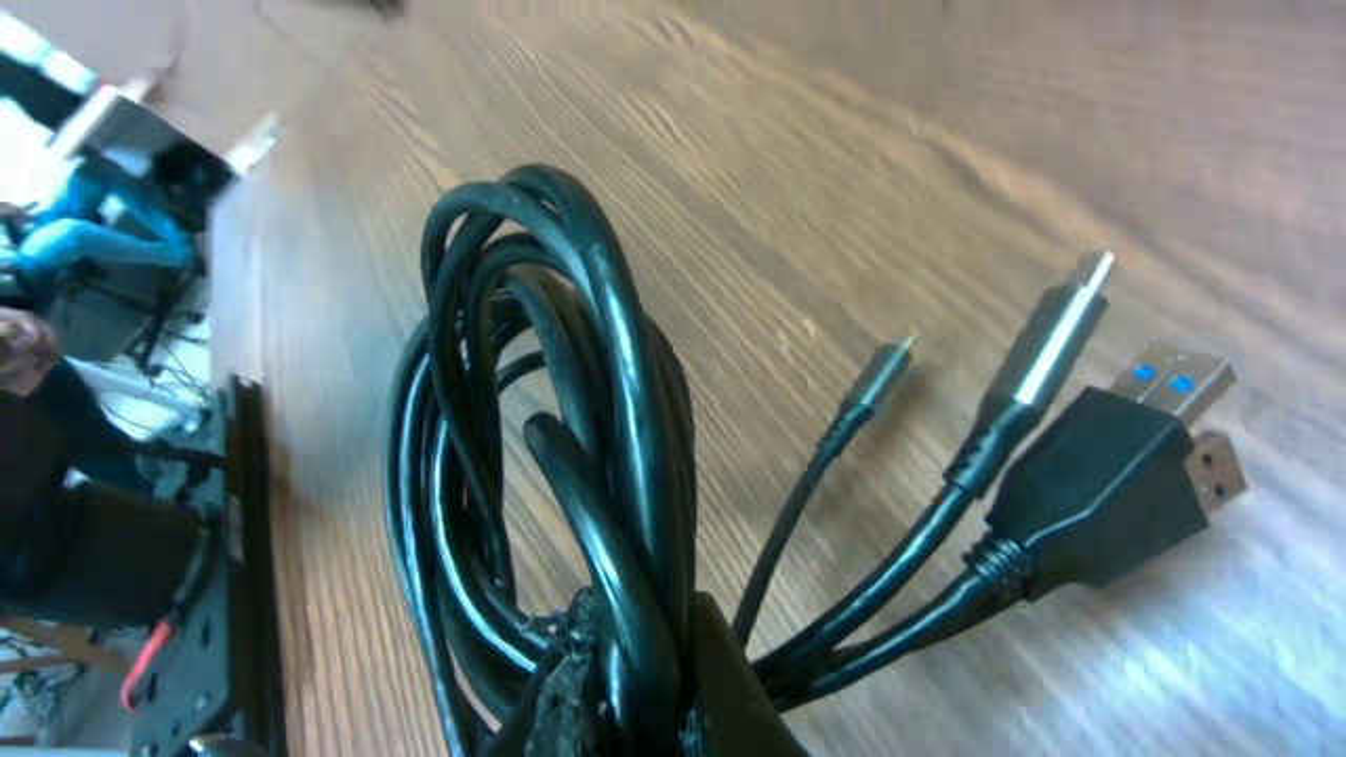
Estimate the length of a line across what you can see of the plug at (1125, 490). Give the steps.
True size ≈ 3.3 cm
Opposite edges: (1055, 420), (1177, 542)
Size in pixels = sqrt((1177 - 1055)^2 + (542 - 420)^2) = 173 px
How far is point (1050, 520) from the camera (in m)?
0.12
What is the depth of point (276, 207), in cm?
63.2
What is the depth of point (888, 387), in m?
0.20
